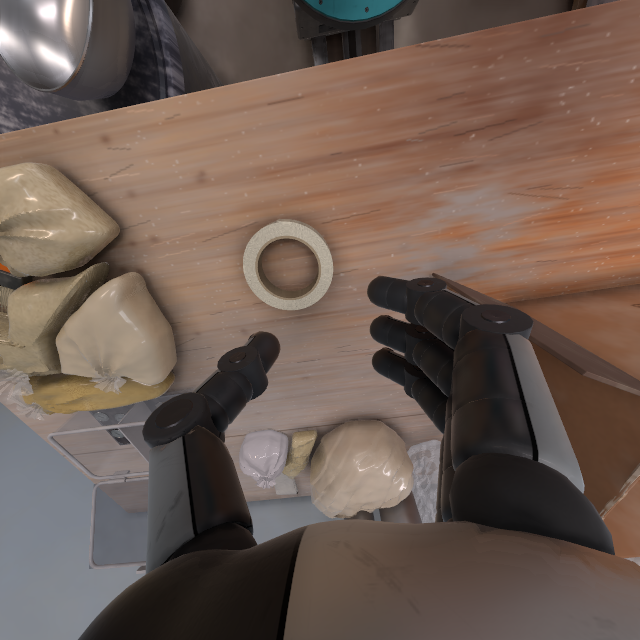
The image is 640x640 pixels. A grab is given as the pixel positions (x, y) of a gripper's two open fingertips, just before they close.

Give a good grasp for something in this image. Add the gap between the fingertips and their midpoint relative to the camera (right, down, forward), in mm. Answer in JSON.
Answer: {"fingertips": [[239, 246], [271, 258]], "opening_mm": 42, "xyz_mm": [-82, -87, 302]}

